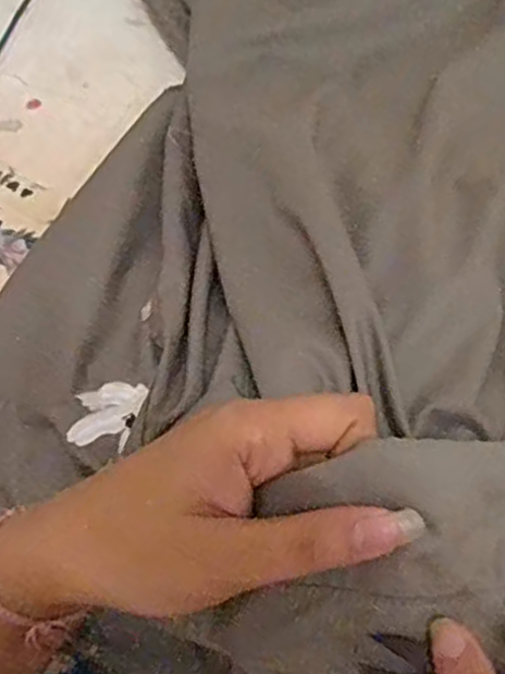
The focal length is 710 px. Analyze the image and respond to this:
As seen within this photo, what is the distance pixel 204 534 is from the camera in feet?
0.739

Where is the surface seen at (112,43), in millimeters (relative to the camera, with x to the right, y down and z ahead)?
(-96, -205, 518)

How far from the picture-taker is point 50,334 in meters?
0.379

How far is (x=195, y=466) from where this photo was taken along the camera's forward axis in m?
0.230

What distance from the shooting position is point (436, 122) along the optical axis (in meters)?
0.392

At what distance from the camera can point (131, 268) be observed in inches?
15.41

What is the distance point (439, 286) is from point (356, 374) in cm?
6.0

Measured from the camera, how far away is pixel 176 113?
44.8cm

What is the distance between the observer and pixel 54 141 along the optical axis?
471 mm

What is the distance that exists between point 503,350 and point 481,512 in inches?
4.09

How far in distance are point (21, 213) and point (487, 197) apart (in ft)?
0.896

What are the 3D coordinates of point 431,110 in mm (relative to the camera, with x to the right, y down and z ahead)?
(103, -128, 401)

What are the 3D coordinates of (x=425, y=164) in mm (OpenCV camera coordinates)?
(91, -90, 371)

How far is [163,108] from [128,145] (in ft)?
0.118

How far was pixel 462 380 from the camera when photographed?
1.022 feet

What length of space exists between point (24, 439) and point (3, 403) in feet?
0.081

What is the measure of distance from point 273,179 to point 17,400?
0.171m

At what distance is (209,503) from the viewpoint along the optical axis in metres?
0.228
